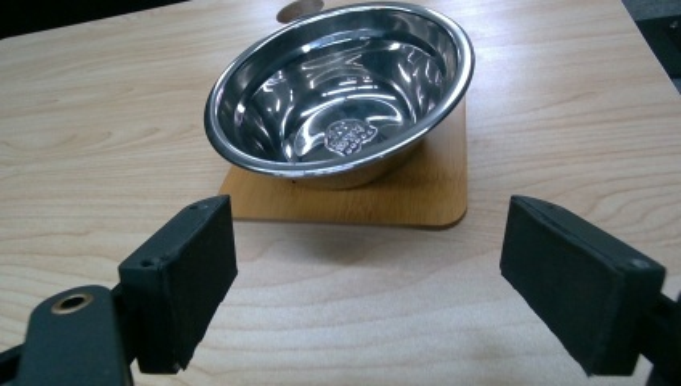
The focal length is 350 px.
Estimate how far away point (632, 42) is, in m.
0.21
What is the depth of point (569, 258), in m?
0.07
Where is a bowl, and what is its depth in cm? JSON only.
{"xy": [336, 92], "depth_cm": 22.6}
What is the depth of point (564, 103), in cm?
19.2
